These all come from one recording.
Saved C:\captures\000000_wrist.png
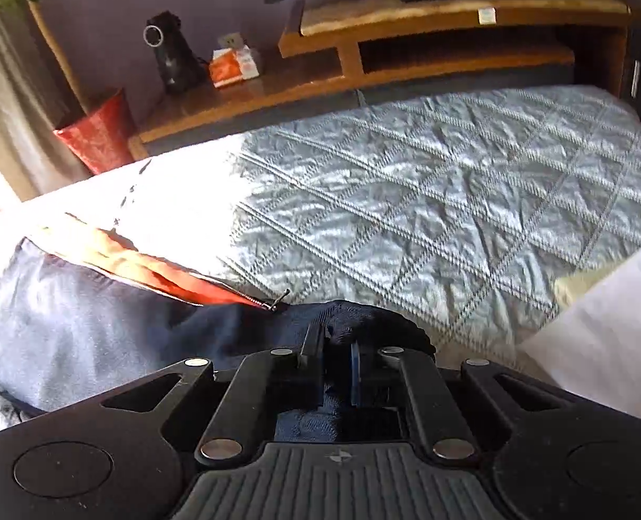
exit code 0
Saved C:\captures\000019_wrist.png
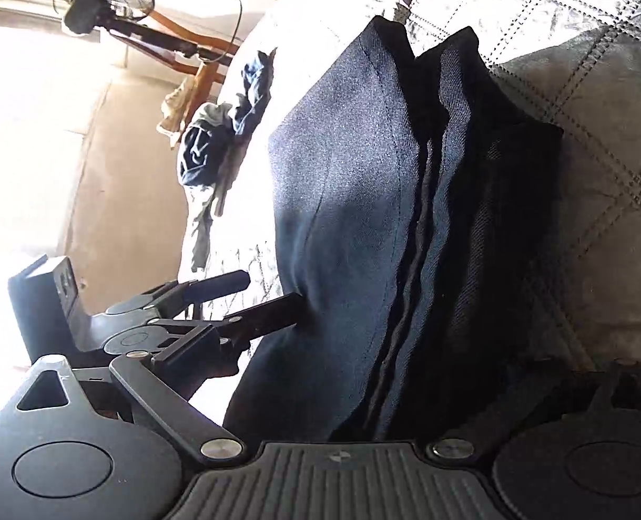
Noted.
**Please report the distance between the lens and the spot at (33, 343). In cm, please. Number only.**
18.1

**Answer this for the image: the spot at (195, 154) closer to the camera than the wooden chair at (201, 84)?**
yep

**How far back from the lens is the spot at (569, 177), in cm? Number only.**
11.5

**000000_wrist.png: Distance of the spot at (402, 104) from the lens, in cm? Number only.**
35.6

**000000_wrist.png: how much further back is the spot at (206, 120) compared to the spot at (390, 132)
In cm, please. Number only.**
53.7

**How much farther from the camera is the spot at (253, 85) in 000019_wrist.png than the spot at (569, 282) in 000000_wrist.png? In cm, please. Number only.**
28.1

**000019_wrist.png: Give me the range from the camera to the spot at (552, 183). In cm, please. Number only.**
11.7

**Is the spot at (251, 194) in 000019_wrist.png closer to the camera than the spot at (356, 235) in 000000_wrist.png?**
nope

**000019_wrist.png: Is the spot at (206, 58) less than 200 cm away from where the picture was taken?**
yep

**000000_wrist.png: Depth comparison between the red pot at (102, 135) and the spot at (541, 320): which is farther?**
red pot at (102, 135)

